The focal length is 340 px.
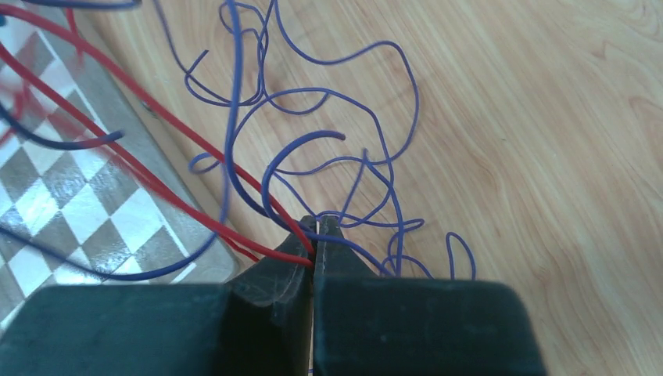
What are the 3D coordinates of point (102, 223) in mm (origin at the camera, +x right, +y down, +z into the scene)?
(-149, 25, 219)

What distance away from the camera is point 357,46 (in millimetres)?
211

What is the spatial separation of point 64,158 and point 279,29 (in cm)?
17.4

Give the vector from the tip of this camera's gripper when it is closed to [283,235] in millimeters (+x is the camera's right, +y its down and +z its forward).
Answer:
(-23, 13, 65)

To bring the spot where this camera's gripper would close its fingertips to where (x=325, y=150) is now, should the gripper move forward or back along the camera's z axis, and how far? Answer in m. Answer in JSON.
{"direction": "forward", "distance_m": 0.062}

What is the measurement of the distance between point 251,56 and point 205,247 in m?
0.130

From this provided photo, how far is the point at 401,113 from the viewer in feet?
0.661

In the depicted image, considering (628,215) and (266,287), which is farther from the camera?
(628,215)

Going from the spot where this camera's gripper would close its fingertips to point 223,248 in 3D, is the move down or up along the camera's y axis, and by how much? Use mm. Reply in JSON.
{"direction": "down", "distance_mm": 19}

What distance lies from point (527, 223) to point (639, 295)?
0.200ft

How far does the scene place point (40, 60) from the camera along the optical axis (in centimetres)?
24.3

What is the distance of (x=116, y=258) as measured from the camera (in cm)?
21.5

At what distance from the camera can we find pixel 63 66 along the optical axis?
23.8 cm

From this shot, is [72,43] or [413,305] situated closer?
[413,305]

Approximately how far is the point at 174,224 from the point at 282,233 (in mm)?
66

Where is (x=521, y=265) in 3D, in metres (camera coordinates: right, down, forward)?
(0.105, 0.043, 0.180)

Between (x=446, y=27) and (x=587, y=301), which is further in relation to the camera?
(x=446, y=27)

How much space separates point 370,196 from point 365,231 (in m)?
0.021

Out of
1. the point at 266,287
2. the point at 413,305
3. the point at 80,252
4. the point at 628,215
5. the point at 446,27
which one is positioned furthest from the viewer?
the point at 80,252

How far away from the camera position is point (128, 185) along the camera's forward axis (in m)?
0.217

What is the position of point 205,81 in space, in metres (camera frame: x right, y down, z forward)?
(-0.087, -0.074, 0.236)

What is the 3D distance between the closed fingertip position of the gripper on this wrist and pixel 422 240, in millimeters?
76

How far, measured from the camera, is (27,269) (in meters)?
0.232

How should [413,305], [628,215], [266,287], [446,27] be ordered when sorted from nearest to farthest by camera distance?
1. [413,305]
2. [266,287]
3. [628,215]
4. [446,27]

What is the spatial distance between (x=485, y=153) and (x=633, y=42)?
3.64 inches

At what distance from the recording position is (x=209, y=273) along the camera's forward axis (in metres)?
0.198

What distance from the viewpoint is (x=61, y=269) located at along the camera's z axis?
0.737 feet
